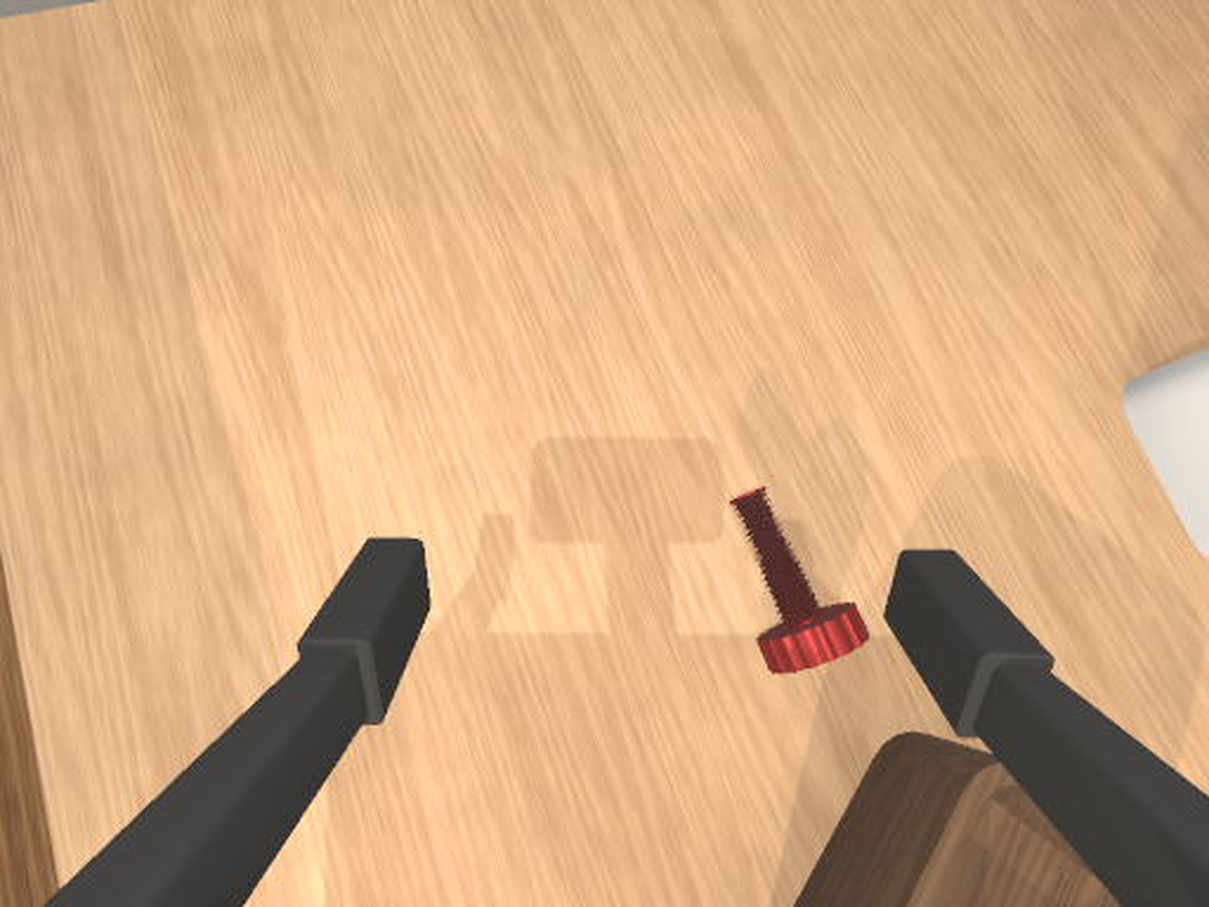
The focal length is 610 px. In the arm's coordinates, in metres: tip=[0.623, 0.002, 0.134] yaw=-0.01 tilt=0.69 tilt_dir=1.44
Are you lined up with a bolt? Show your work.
Bolt: pixel (794, 601)
Spot straight below the gripper: (592, 599)
Offset right in the image ≈ 0.072 m
Offset up in the image ≈ 0.000 m
Image right, in the arm's axes = (cos(yaw), sin(yaw)) = (cos(-0.01), sin(-0.01)) = (1.000, -0.010)
Image up, in the arm's axes = (-sin(yaw), cos(yaw)) = (0.010, 1.000)
Move = offset right · image right + offset up · image up = 0.072 · (1.000, -0.010) + 0.000 · (0.010, 1.000) = (0.072, -0.001) m
Goal = tip + move = (0.623, 0.002) + (0.072, -0.001) = (0.695, 0.001) m
Length of the move = √(0.072² + (-0.001)²) = 0.072 m
Lined up (within 0.02 m)? 0.072 ≥ 0.02, so no
